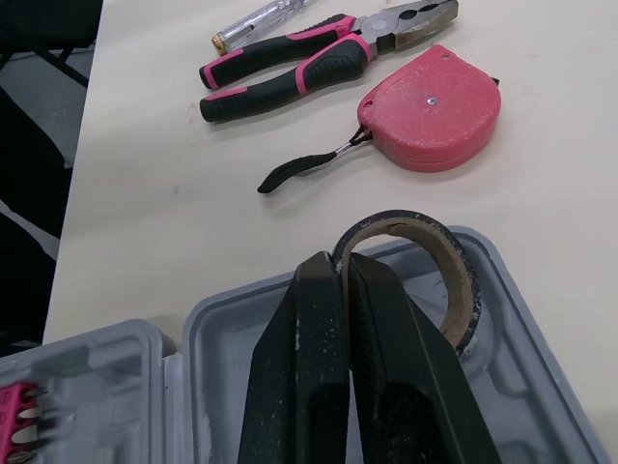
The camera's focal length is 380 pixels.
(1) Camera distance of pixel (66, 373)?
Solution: 0.166 m
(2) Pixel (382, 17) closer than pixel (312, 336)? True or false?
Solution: False
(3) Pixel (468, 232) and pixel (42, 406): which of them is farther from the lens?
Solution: Pixel (42, 406)
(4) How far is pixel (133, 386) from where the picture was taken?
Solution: 0.156 m
